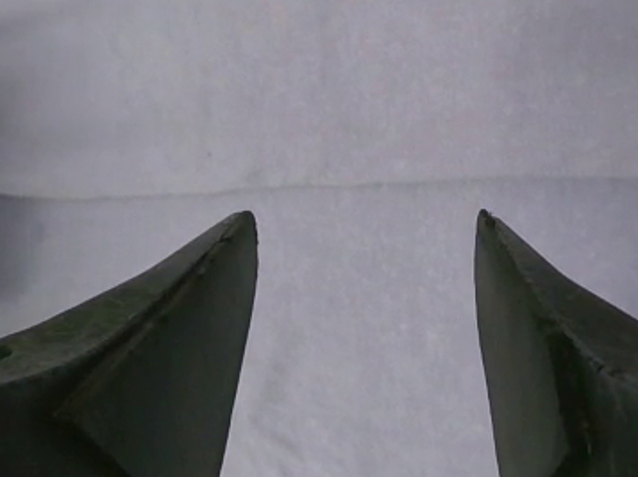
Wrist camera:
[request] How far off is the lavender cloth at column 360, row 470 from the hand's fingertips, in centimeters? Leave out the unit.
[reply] 16.0
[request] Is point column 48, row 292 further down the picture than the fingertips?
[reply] yes
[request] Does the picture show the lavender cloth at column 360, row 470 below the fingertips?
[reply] yes
